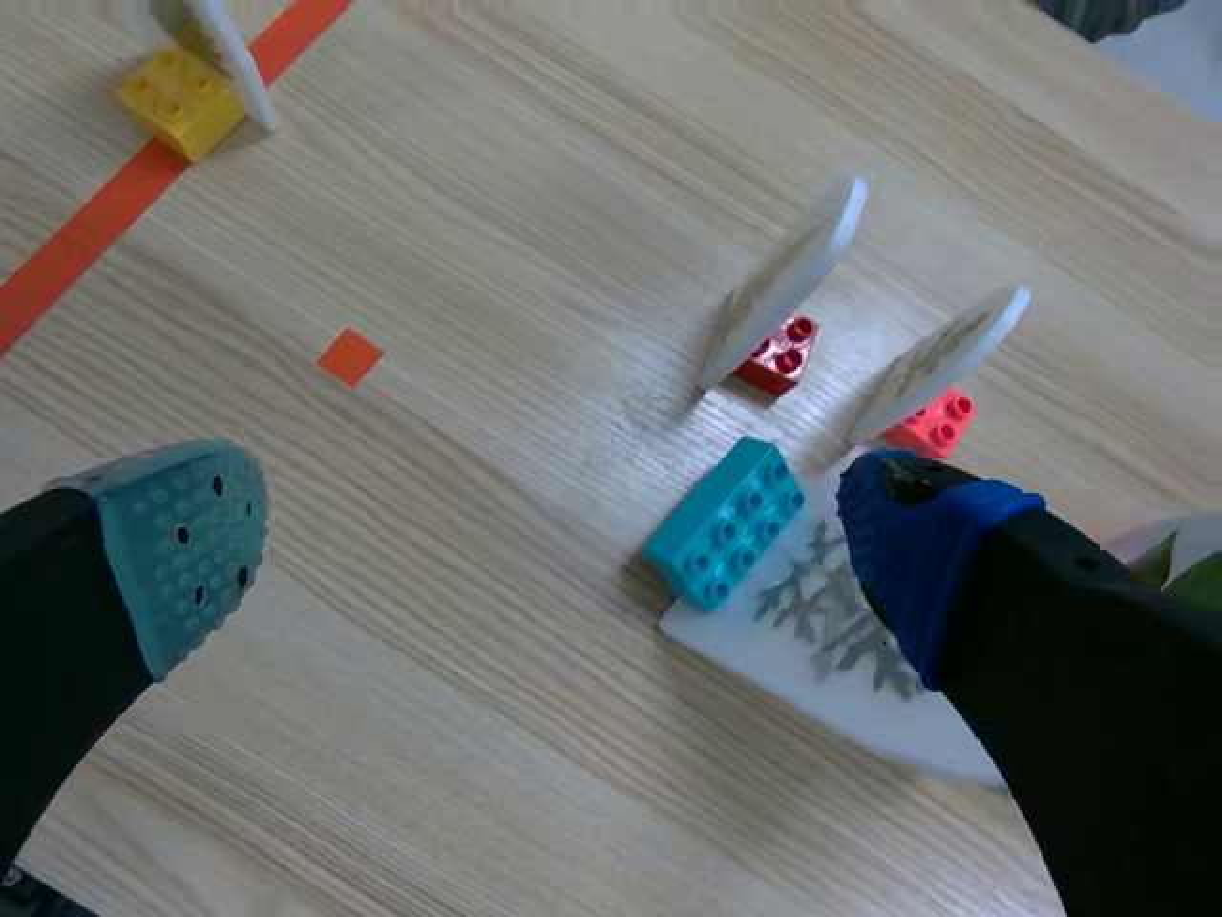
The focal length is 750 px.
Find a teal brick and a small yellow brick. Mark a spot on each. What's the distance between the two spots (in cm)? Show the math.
Teal brick: at (722, 526), depth ≈ 28.2 cm
Small yellow brick: at (176, 96), depth ≈ 30.2 cm
Offset across the image ≈ 28.1 cm
Depth offset = 30.2 − 28.2 = 2.0 cm
Straight-line distance = √(offset across the image² + depth offset²) = √(28.1² + 2.0²) = 28.2 cm
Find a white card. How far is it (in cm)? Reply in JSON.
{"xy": [795, 266], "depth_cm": 26.2}
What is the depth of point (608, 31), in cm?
37.6
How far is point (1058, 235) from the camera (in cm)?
39.7
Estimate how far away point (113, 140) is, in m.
0.32
